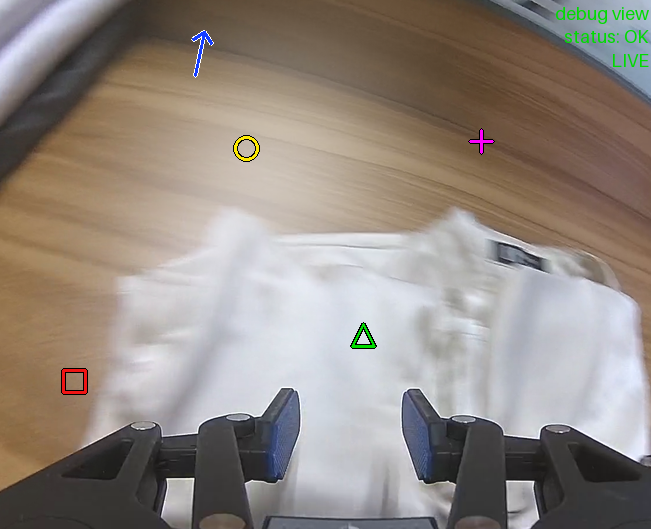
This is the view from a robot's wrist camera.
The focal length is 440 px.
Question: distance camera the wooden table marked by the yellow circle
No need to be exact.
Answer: 32 cm

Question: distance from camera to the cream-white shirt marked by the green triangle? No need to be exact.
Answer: 24 cm

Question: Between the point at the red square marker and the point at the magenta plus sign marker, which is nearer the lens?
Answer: the point at the red square marker

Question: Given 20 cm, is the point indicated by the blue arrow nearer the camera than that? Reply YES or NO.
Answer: NO

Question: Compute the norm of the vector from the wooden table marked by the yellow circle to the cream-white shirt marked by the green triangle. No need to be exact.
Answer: 17 cm

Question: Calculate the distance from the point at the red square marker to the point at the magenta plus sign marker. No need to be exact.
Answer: 41 cm

